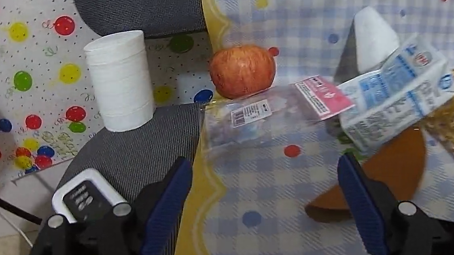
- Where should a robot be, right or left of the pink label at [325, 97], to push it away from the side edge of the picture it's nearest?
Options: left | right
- right
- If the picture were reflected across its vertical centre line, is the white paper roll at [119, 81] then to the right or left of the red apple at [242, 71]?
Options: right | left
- right
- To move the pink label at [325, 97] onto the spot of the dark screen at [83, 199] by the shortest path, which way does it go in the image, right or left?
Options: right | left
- left
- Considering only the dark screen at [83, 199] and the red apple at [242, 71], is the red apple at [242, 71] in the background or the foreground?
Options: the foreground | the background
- the background
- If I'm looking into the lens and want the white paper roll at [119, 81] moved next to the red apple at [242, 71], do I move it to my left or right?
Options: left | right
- left
